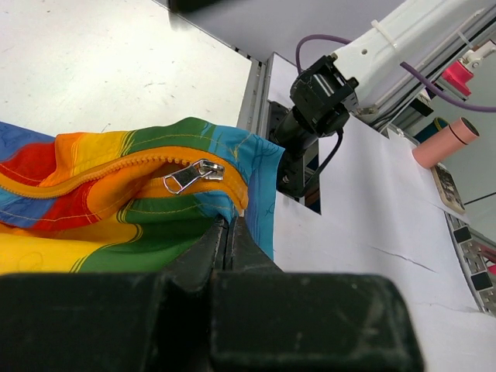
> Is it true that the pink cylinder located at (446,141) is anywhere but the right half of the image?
no
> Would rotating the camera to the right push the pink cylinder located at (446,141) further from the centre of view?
no
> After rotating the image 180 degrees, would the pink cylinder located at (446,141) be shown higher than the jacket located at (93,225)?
no
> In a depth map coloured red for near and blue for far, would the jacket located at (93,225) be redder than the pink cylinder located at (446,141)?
yes
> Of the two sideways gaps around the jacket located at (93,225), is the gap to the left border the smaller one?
yes
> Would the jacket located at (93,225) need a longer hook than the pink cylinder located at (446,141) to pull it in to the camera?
no
